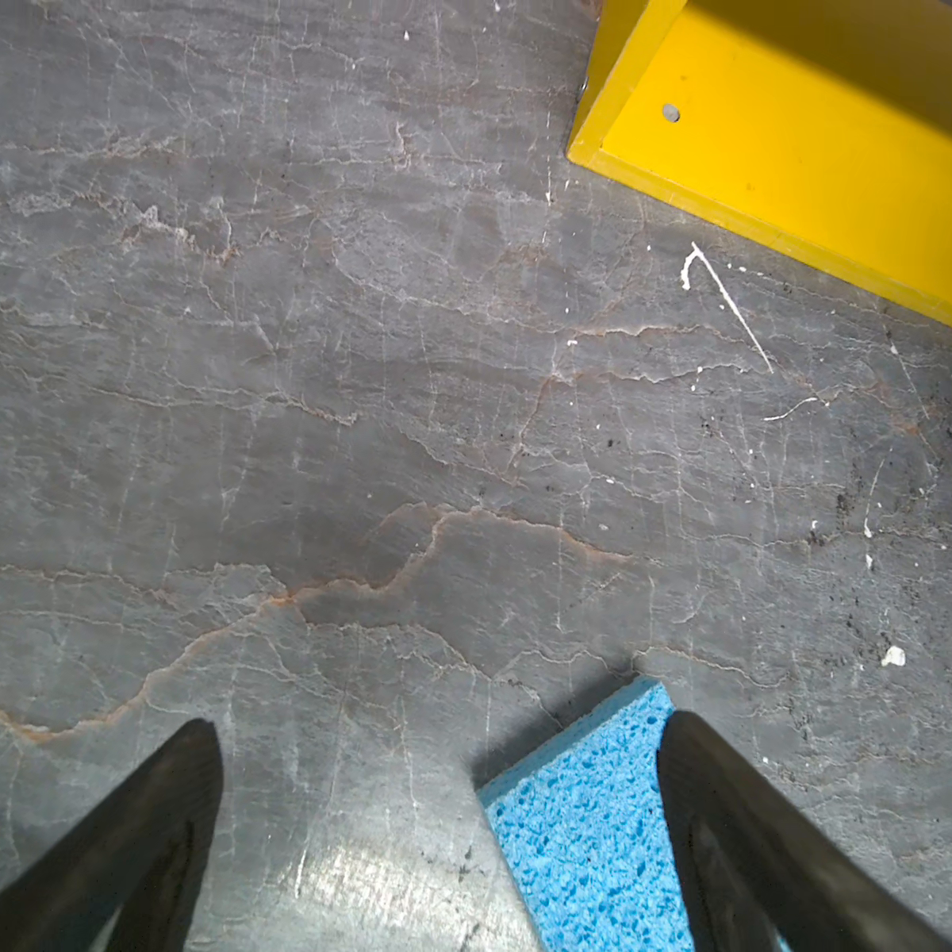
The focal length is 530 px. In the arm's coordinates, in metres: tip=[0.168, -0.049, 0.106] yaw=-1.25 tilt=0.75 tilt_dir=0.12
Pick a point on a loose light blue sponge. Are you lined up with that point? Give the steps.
Loose light blue sponge: at (581, 823)
Spot straight below the gripper: (383, 684)
Error right in the image ≈ 0.066 m
Error up in the image ≈ -0.041 m
Image right, in the arm's axes = (cos(yaw), sin(yaw)) = (cos(-1.25), sin(-1.25)) = (0.315, -0.949)
Image up, in the arm's axes = (-sin(yaw), cos(yaw)) = (0.949, 0.315)
Move = error right × image right + error up × image up = 0.066 × (0.315, -0.949) + (-0.041) × (0.949, 0.315) = (-0.018, -0.076) m
New position = tip + move = (0.168, -0.049) + (-0.018, -0.076) = (0.150, -0.125) m
Distance to move = √((-0.018)² + (-0.076)²) = 0.078 m
Lined up (within 0.02 m)? 0.078 ≥ 0.02, so no
